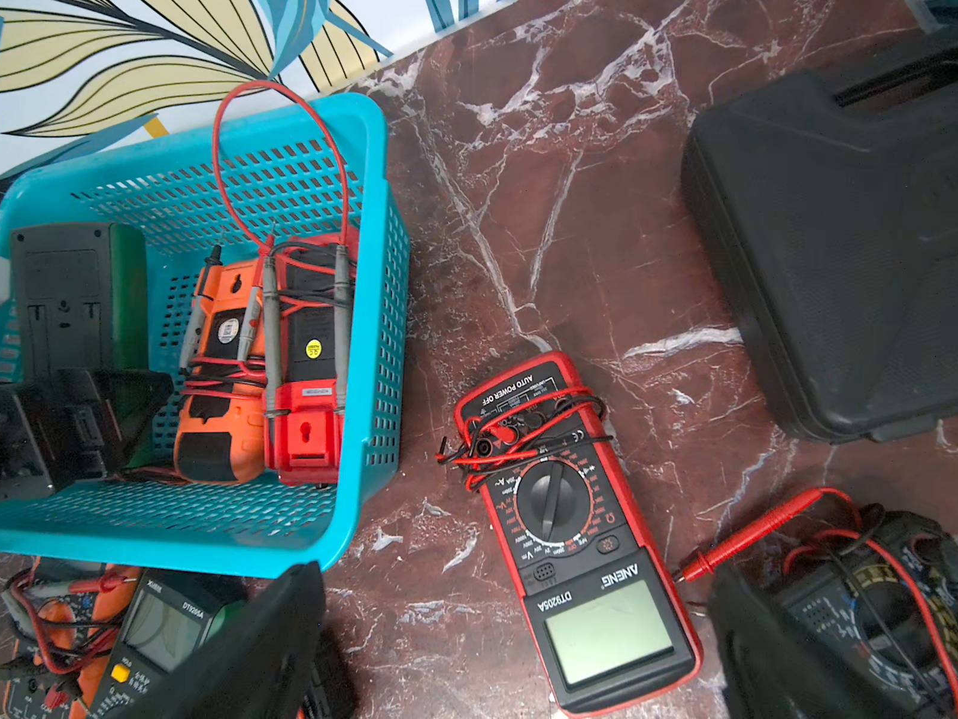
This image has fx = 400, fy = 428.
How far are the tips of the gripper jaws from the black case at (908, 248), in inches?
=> 9
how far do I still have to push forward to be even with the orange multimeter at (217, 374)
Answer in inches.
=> 8
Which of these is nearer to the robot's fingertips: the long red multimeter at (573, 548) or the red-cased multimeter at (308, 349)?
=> long red multimeter
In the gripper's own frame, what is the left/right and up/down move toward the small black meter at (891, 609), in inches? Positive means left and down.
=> -7, 4
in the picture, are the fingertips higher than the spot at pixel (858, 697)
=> yes
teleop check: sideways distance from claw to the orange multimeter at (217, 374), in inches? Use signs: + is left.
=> 9
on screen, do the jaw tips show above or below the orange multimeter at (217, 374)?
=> below
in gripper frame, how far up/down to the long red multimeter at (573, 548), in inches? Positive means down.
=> 4
